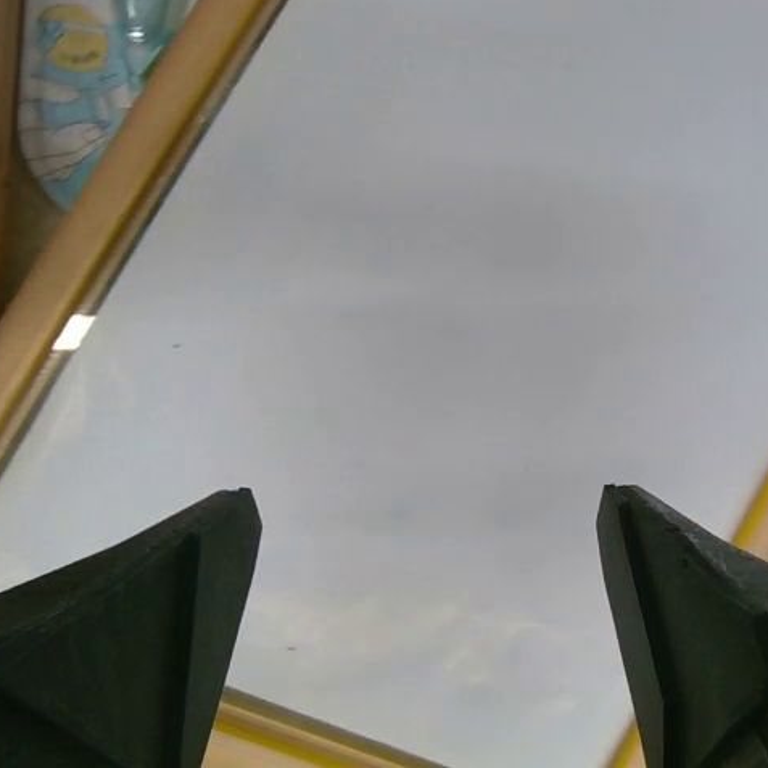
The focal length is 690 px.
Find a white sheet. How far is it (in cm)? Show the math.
Pixel: (466, 285)
Endpoints: (175, 183), (748, 499)
Size in the image = √((748 − 175)² + (499 − 183)²) = 654 px
True size ≈ 30.0 cm
Distance from the camera = focal length × true size ÷ size in the image = 690 × 30.0 ÷ 654 = 31.7 cm
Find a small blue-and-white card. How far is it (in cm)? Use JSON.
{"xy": [81, 76], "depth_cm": 24.1}
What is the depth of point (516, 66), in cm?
29.0
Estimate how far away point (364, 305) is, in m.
0.283
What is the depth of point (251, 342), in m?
0.271
